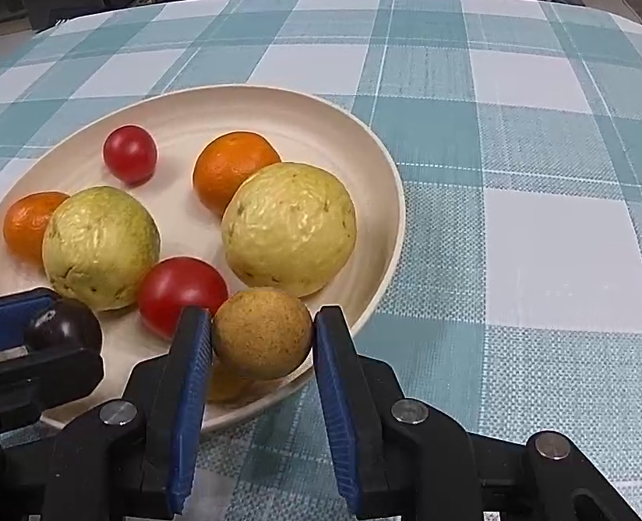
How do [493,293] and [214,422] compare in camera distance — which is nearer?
[214,422]

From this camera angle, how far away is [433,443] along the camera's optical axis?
0.247ft

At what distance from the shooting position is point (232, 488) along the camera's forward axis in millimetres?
149

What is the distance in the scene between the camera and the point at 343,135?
0.759 ft

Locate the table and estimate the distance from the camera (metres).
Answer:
[589,150], 0.241 metres

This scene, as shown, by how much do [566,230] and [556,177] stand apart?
38 mm

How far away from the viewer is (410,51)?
32.8cm

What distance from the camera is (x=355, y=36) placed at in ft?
1.16

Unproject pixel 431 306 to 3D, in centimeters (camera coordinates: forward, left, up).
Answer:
(19.0, -4.5, -1.9)

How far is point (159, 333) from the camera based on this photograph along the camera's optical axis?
6.75 inches

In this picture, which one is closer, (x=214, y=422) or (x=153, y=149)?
(x=214, y=422)

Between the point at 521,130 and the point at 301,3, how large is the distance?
0.891 ft

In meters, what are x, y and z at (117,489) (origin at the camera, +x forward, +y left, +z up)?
(0.065, 0.031, -0.038)

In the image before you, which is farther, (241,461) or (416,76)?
(416,76)

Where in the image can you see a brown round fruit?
(262,332)

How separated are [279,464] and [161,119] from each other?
0.21m

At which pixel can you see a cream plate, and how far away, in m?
(316,128), 0.244 m

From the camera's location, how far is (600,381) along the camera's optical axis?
15.9 centimetres

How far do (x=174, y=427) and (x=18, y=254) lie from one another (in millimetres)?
171

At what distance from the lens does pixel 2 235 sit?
0.21m
